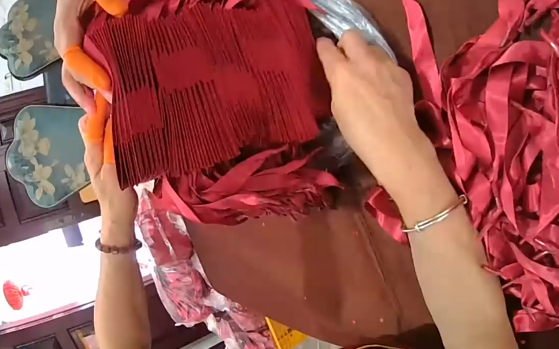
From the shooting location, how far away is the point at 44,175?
3.643 feet

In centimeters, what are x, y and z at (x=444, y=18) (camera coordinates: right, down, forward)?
(18.9, -17.2, 28.5)

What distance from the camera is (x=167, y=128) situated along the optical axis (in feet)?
0.78

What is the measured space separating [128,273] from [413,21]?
38.6cm

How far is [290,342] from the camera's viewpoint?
97.3 centimetres

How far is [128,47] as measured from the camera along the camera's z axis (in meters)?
0.22

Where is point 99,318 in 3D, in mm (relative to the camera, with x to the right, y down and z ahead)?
(-214, 180, 300)

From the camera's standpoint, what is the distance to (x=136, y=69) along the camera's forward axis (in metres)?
0.23

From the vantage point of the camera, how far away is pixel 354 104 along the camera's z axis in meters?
0.23

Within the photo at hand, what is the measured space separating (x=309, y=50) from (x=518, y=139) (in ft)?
0.73

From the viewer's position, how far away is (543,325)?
20.1cm

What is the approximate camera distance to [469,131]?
0.18 m

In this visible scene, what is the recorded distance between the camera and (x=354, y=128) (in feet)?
0.76

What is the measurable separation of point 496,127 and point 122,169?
0.913 ft

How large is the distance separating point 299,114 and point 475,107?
16.1 centimetres

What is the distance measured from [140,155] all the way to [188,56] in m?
0.10

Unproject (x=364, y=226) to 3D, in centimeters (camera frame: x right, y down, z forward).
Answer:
(9.8, 6.2, 35.3)
